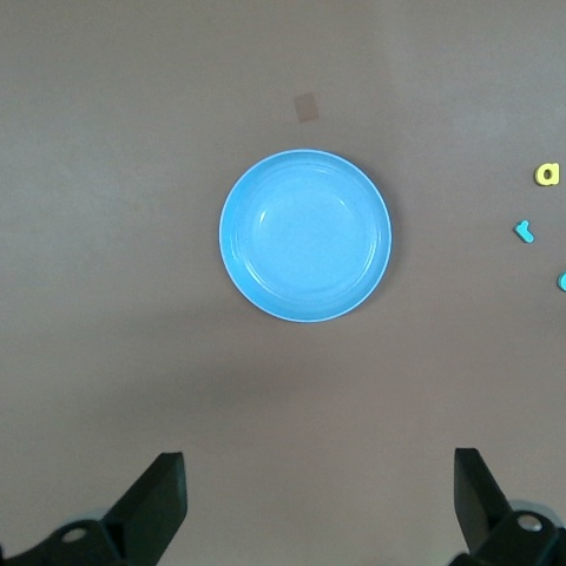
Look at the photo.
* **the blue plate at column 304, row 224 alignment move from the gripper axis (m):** left: 0.05 / up: 0.10
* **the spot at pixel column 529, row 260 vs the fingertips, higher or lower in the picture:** higher
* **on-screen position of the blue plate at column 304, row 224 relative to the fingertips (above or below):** above
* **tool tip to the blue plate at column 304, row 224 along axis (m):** 0.39
